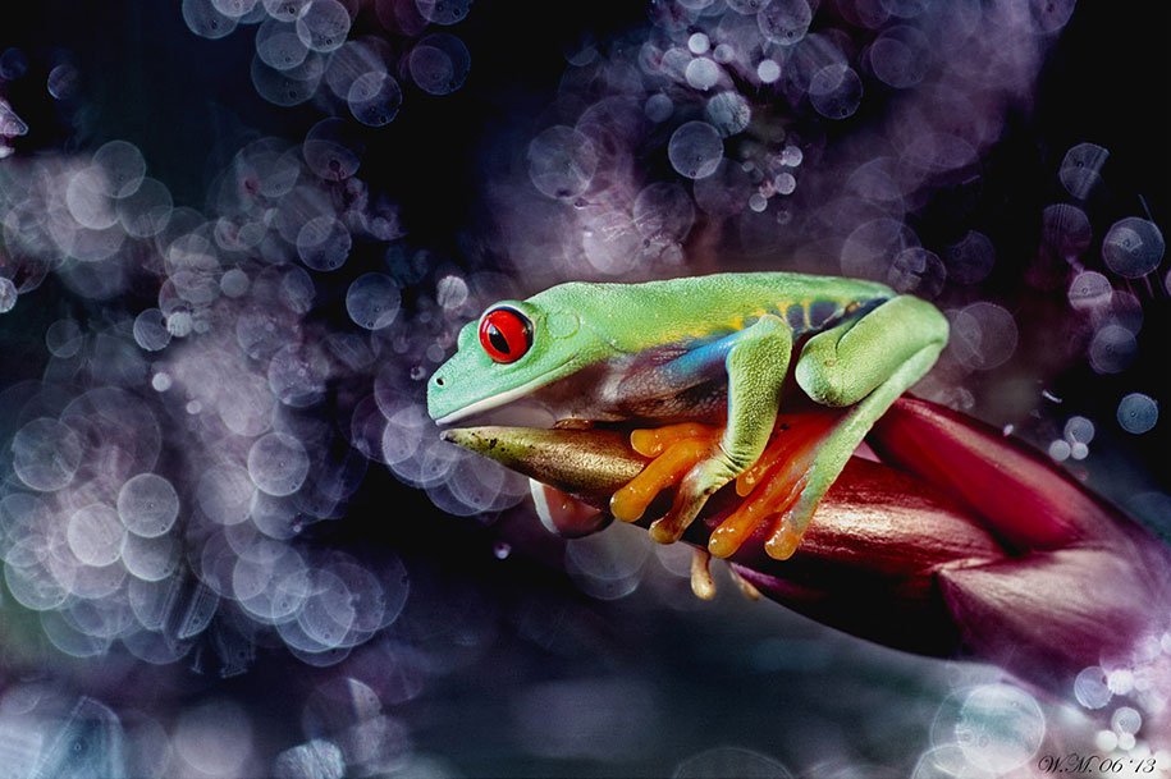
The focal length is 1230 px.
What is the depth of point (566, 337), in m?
0.13
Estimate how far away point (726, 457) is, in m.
0.13
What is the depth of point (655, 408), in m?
0.14
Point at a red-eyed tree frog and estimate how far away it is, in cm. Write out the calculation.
Position in the image: (704, 376)
Opposite edges: (435, 372), (915, 380)
Size in the image = sqrt((915 - 435)**2 + (380 - 372)**2) = 480 px
Actual size ~ 5.3 cm
Distance = focal length * actual size / size in the image = 1230 * 5.3 / 480 = 13.6 cm
